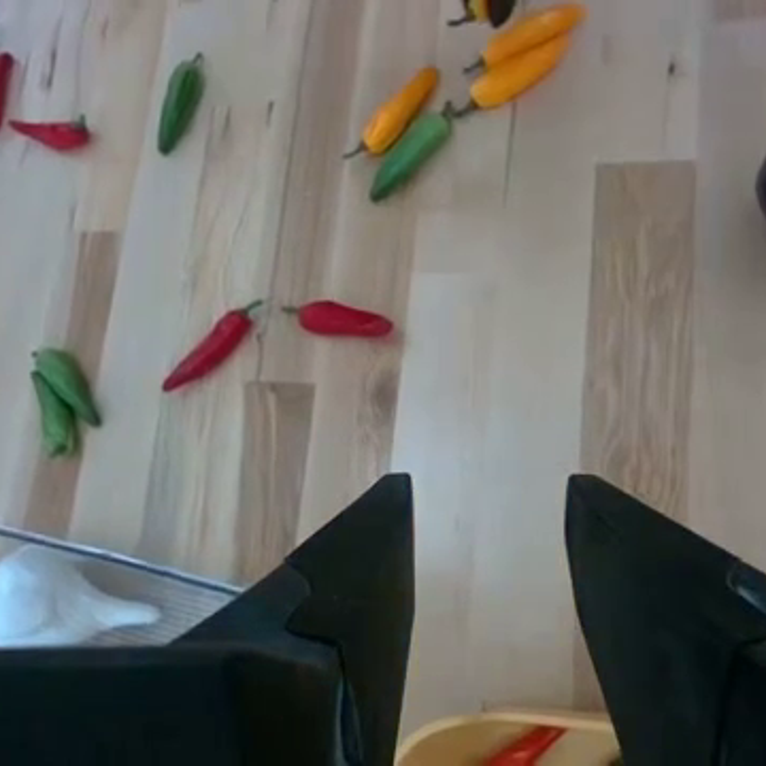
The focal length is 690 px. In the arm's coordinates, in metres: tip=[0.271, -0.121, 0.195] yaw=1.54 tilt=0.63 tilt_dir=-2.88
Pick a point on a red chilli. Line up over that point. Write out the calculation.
Red chilli: pixel (232, 328)
Going straight down, the gripper lands at: (549, 544)
Error right in the picture ≈ -0.153 m
Error up in the picture ≈ 0.109 m
Picture right, in the arm's axes = (cos(yaw), sin(yaw)) = (cos(1.54), sin(1.54)) = (0.031, 1.000)
Picture up, in the arm's axes = (-sin(yaw), cos(yaw)) = (-1.000, 0.031)
Move = error right × picture right + error up × picture up = -0.153 × (0.031, 1.000) + 0.109 × (-1.000, 0.031) = (-0.114, -0.150) m
Target = tip + move = (0.271, -0.121) + (-0.114, -0.150) = (0.157, -0.271) m
Length of the move = √((-0.114)² + (-0.150)²) = 0.188 m
Lined up already (within 0.02 m)? 0.188 ≥ 0.02, so no
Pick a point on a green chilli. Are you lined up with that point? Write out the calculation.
Green chilli: pixel (186, 81)
Going straight down, the gripper lands at: (549, 544)
Error right in the picture ≈ -0.191 m
Error up in the picture ≈ 0.259 m
Picture right, in the arm's axes = (cos(yaw), sin(yaw)) = (cos(1.54), sin(1.54)) = (0.031, 1.000)
Picture up, in the arm's axes = (-sin(yaw), cos(yaw)) = (-1.000, 0.031)
Move = error right × picture right + error up × picture up = -0.191 × (0.031, 1.000) + 0.259 × (-1.000, 0.031) = (-0.265, -0.183) m
Target = tip + move = (0.271, -0.121) + (-0.265, -0.183) = (0.006, -0.304) m
Length of the move = √((-0.265)² + (-0.183)²) = 0.322 m
Lined up (within 0.02 m)? 0.322 ≥ 0.02, so no
